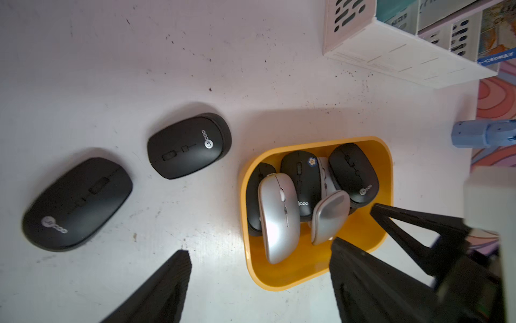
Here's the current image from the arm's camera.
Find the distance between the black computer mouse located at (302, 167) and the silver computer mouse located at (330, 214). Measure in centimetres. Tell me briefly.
Just about 6.8 cm.
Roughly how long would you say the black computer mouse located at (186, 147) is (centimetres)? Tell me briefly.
Roughly 9.8 cm at its longest.
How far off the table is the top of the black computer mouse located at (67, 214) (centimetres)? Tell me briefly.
Its top is 3.0 cm up.
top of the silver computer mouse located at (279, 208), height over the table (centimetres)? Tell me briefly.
It reaches 6.1 cm.
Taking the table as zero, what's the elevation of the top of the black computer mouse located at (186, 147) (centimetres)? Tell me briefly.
Its top is 3.0 cm up.
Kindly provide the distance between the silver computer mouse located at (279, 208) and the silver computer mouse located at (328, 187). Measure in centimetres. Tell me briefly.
It comes to 9.0 cm.
